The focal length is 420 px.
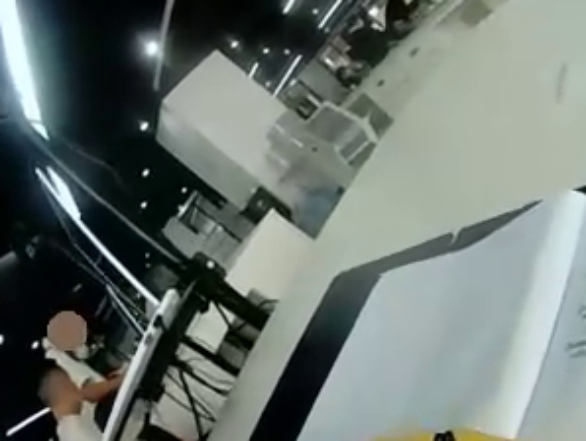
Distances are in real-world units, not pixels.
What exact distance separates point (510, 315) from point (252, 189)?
4453 mm

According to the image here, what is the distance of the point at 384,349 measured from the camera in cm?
22.6

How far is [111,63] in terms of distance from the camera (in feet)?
12.08

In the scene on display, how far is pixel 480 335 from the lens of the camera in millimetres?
149

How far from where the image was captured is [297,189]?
434.1cm

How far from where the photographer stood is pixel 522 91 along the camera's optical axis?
0.30m

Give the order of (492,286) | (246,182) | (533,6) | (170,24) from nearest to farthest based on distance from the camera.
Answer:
(492,286) → (533,6) → (170,24) → (246,182)

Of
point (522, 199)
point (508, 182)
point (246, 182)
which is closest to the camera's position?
point (522, 199)

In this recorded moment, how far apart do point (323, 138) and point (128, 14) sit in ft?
7.30

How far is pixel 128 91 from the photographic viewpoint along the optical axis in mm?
4196

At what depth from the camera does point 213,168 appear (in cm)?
469.6

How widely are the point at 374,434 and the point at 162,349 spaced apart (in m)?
0.39

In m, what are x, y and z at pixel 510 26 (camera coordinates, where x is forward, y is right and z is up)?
(0.512, 0.299, 0.301)

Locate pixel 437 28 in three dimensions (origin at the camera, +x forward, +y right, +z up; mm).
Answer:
(2271, 806, 1208)

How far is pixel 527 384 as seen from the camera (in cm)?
10.6

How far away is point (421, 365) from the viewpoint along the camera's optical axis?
179 millimetres

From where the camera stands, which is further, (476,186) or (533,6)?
(533,6)

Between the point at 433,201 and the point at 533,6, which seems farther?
the point at 533,6

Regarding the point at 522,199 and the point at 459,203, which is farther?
the point at 459,203

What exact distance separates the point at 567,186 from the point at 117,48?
4226mm

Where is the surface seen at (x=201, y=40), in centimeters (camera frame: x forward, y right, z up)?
(460.1, -122.7, 209.9)

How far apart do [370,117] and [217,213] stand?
2.56m

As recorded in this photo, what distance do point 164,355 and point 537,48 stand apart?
56.8 centimetres
